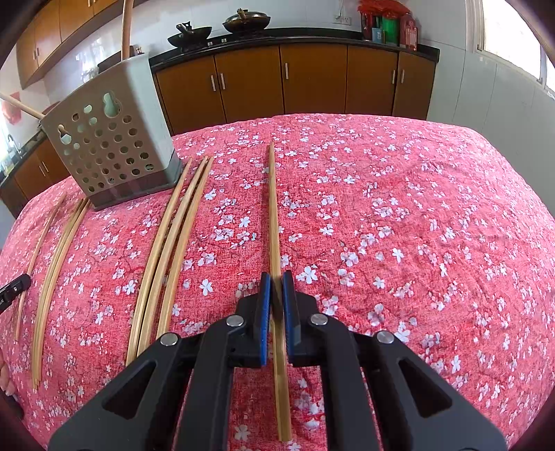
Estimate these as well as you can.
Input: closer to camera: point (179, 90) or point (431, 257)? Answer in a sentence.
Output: Point (431, 257) is closer to the camera.
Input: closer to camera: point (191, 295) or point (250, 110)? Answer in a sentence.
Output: Point (191, 295) is closer to the camera.
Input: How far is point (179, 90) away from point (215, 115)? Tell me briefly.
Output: roughly 298 millimetres
